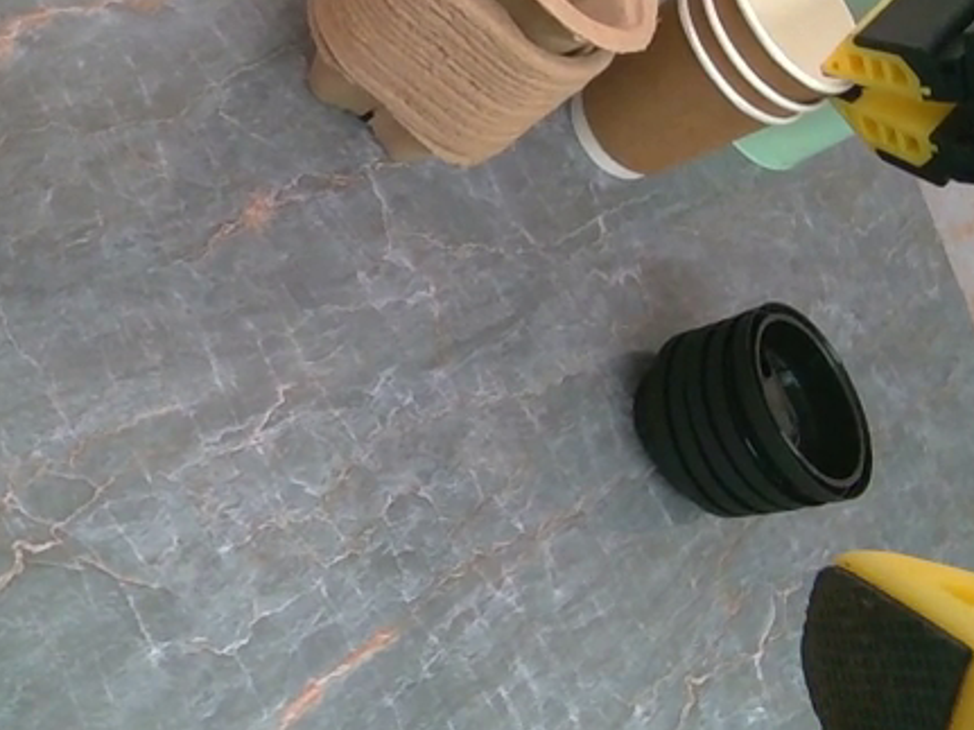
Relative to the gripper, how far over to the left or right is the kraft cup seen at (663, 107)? right by 0.134 metres
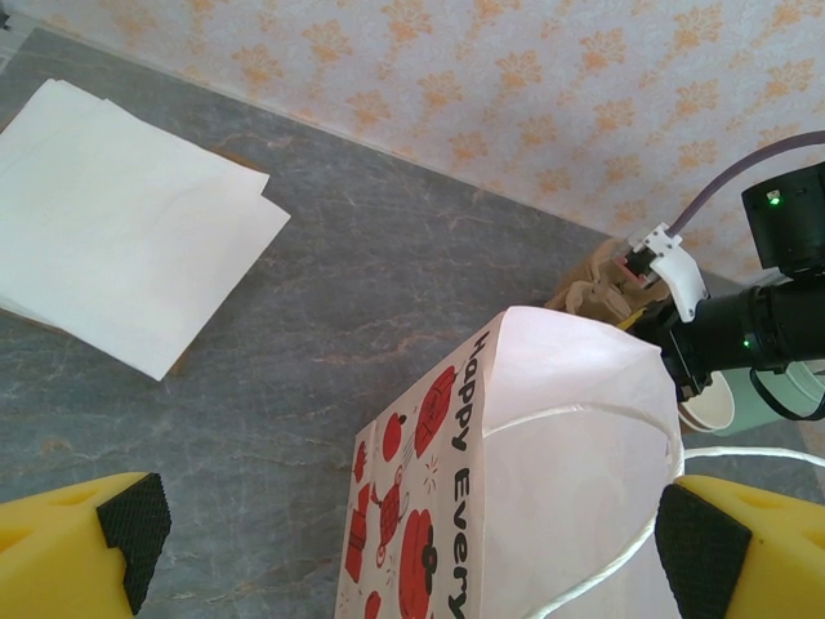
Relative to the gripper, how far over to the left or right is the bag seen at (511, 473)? right by 0.044 metres
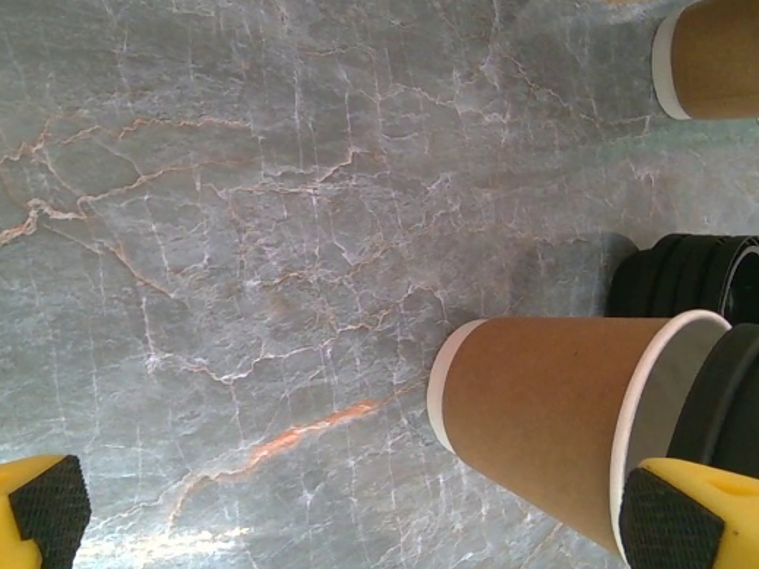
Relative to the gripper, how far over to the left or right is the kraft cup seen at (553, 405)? right by 0.063 metres
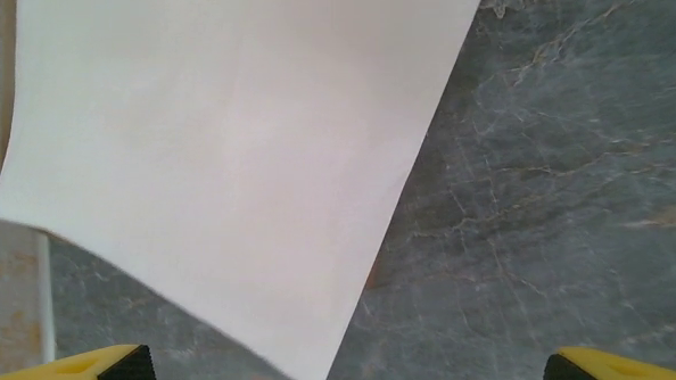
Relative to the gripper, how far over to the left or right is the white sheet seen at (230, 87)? left by 0.051 metres
